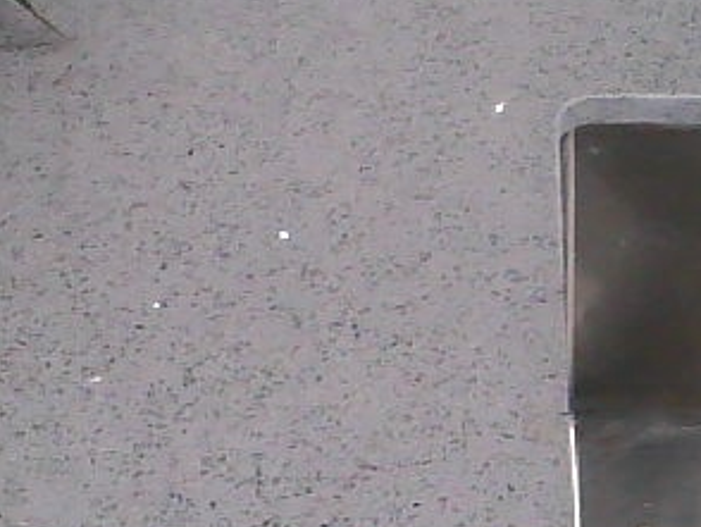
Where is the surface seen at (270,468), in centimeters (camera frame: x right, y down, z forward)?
(-2.4, 6.3, 36.0)

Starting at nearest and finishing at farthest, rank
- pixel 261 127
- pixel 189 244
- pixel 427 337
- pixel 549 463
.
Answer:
pixel 549 463
pixel 427 337
pixel 189 244
pixel 261 127

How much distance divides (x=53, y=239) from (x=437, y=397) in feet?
0.510

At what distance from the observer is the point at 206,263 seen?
1.386 feet

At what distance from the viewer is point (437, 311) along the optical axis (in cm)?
40.0

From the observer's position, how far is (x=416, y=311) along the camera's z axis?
1.315 ft

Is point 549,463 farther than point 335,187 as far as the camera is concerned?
No

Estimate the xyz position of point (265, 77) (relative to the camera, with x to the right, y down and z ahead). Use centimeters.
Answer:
(-3.4, -7.6, 49.5)

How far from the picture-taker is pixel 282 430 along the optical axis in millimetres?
370

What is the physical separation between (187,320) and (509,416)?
115 millimetres

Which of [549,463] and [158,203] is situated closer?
[549,463]

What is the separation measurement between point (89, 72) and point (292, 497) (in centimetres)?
22.9

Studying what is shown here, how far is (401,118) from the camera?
1.550 feet

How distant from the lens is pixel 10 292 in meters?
0.419

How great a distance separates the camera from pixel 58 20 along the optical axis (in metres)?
0.530

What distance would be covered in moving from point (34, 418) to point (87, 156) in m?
0.124

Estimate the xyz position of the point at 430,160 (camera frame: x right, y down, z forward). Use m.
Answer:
(0.031, -0.039, 0.454)

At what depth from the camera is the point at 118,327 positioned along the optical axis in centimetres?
40.4

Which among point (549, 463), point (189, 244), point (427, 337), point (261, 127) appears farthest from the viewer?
point (261, 127)

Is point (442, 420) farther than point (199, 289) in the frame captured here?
No

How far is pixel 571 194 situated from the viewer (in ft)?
1.438

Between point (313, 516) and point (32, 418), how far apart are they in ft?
0.322

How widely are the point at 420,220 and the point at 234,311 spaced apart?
0.077m
